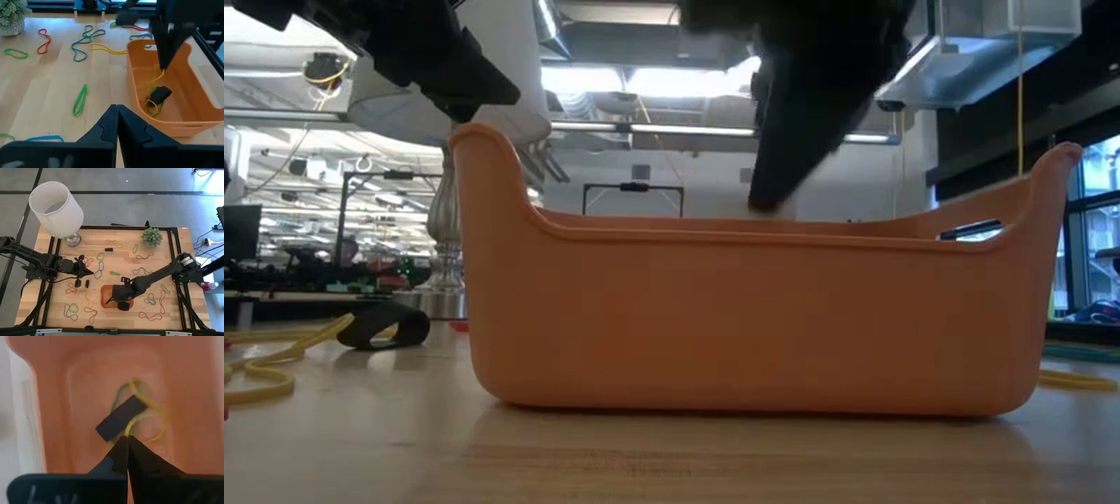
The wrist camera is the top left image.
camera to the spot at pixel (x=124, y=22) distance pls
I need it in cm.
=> About 24.1 centimeters.
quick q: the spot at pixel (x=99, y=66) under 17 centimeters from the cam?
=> No.
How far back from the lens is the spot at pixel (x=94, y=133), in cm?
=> About 6.4 centimeters.
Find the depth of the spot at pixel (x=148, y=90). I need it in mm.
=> About 343 millimeters.
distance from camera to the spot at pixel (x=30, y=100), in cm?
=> About 30.1 centimeters.
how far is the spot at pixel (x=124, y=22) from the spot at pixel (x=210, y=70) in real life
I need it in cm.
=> About 29.9 centimeters.
